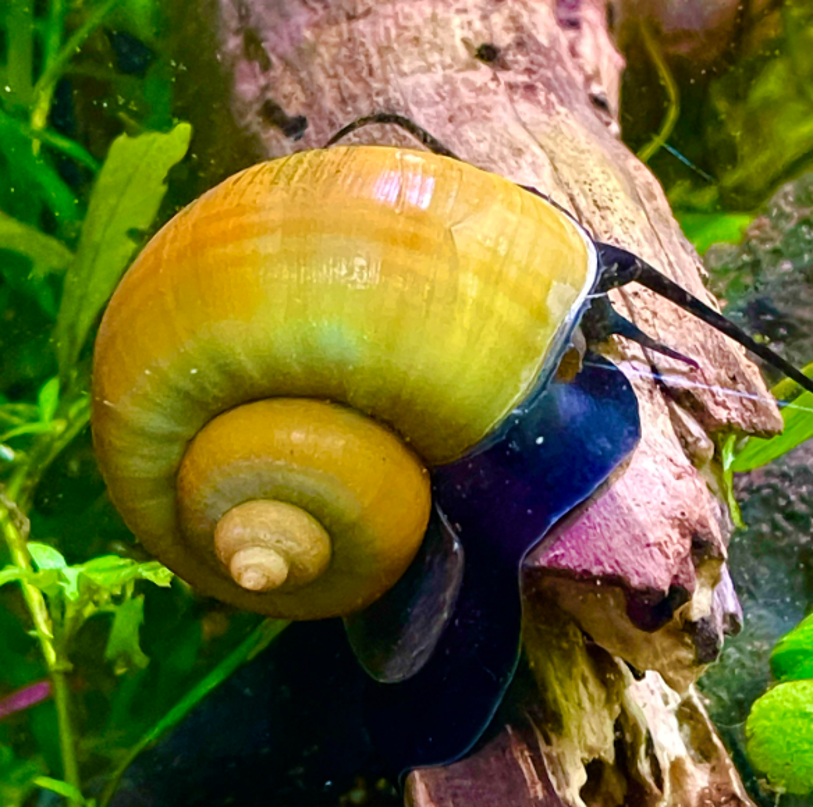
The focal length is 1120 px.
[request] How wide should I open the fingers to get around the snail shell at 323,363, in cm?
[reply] Looks like 3.8 cm.
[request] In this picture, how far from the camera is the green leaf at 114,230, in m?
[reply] 0.110 m from the camera.
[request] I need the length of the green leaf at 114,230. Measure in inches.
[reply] My estimate is 1.1 in.
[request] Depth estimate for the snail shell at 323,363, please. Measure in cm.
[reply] Roughly 8.2 cm from the viewpoint.
